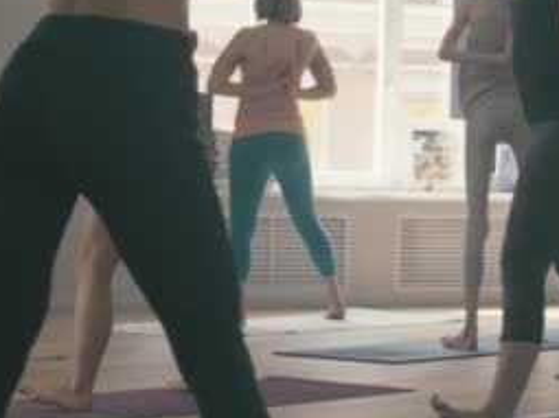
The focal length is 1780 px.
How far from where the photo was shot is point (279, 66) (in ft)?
20.8

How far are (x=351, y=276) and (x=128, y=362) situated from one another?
3.11m

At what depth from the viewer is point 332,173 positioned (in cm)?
835

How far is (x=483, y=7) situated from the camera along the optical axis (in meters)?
5.75

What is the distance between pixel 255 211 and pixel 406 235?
2.25 m

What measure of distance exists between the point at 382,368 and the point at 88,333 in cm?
160

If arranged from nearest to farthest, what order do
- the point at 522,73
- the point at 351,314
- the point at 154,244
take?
the point at 154,244, the point at 522,73, the point at 351,314

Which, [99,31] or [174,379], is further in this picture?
[174,379]

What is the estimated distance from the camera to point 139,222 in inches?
71.2

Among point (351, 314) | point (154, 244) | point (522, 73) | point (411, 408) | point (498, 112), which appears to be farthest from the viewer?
point (351, 314)

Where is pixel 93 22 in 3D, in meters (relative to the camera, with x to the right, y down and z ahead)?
(-0.19, -0.19, 1.81)

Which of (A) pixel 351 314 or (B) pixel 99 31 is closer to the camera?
(B) pixel 99 31

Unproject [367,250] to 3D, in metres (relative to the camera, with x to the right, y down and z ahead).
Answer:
(0.41, 0.19, 8.32)

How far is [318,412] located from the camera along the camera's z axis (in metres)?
4.13

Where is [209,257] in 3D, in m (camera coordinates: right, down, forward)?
(-0.07, 0.05, 1.82)

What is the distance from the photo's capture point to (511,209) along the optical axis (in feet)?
10.7

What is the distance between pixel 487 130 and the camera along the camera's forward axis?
5672 mm

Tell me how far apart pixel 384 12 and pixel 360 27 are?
13 centimetres

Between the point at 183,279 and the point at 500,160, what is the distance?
161 inches

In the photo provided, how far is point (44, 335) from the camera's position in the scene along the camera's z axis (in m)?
6.14

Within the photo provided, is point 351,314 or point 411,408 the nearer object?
point 411,408

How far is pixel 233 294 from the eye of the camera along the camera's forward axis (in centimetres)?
185

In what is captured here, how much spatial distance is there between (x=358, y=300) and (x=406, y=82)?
1.05 metres
